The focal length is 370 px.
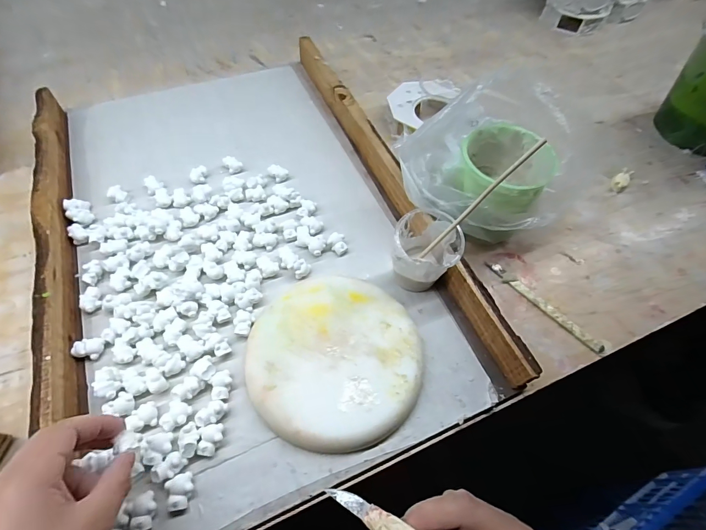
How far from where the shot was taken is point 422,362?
0.356 m

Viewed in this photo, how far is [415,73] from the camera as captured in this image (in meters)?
0.635

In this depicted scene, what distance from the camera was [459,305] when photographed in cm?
39.6

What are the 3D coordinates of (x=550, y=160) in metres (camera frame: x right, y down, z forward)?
(0.209, -0.110, 0.396)

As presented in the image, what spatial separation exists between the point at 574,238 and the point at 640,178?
6.21 inches

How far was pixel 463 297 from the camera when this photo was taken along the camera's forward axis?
15.17 inches

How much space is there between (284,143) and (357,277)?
235mm

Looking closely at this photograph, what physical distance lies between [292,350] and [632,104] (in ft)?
2.161

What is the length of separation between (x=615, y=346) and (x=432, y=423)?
22.0 centimetres

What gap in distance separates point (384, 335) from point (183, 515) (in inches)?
8.58

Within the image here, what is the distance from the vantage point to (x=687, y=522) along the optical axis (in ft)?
2.712

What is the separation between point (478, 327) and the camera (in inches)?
14.76

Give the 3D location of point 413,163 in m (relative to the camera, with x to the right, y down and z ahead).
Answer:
(0.067, -0.114, 0.418)

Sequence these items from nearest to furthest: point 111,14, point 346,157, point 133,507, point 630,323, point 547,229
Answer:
1. point 133,507
2. point 630,323
3. point 547,229
4. point 346,157
5. point 111,14

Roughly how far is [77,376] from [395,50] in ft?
2.220

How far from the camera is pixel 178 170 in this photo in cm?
48.1

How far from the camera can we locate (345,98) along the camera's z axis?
1.712 ft

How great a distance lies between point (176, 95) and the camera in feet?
1.893

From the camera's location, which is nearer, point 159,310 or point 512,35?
point 159,310

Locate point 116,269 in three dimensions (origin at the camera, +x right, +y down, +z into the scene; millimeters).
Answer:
(-248, 5, 392)

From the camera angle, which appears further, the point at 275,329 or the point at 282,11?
the point at 282,11

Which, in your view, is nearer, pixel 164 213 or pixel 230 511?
pixel 230 511

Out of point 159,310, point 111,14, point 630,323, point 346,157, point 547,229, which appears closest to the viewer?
point 159,310
